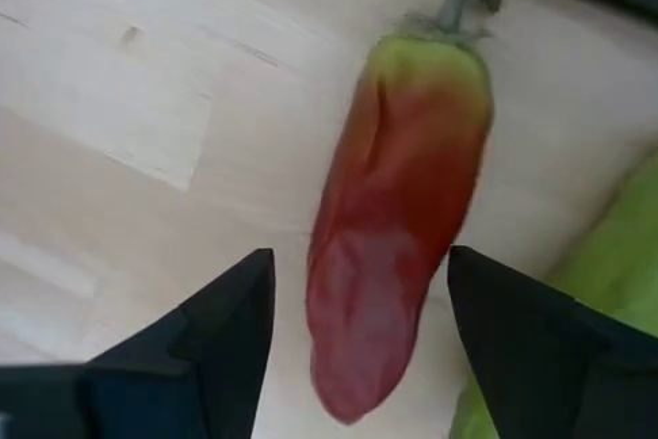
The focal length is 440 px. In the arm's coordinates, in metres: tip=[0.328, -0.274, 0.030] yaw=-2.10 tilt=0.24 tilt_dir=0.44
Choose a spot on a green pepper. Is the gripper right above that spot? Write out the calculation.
Green pepper: at (646, 263)
Going straight down, the gripper lands at: (365, 266)
Offset right in the image ≈ 0.067 m
Offset up in the image ≈ 0.004 m
Image right, in the arm's axes = (cos(yaw), sin(yaw)) = (cos(-2.10), sin(-2.10)) = (-0.505, -0.863)
Image up, in the arm's axes = (-sin(yaw), cos(yaw)) = (0.863, -0.505)
Move = offset right × image right + offset up × image up = 0.067 × (-0.505, -0.863) + 0.004 × (0.863, -0.505) = (-0.030, -0.060) m
Goal = tip + move = (0.328, -0.274) + (-0.030, -0.060) = (0.298, -0.334) m
Length of the move = √((-0.030)² + (-0.060)²) = 0.067 m
Lined up (within 0.02 m)? 0.067 ≥ 0.02, so no
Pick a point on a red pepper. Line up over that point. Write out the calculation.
Red pepper: at (396, 195)
Going straight down, the gripper lands at: (365, 266)
Offset right in the image ≈ 0.007 m
Offset up in the image ≈ 0.019 m
Image right, in the arm's axes = (cos(yaw), sin(yaw)) = (cos(-2.10), sin(-2.10)) = (-0.505, -0.863)
Image up, in the arm's axes = (-sin(yaw), cos(yaw)) = (0.863, -0.505)
Move = offset right × image right + offset up × image up = 0.007 × (-0.505, -0.863) + 0.019 × (0.863, -0.505) = (0.013, -0.016) m
Goal = tip + move = (0.328, -0.274) + (0.013, -0.016) = (0.341, -0.290) m
Length of the move = √(0.013² + (-0.016)²) = 0.021 m
Lined up before the move (within 0.02 m)? 0.021 ≥ 0.02, so no
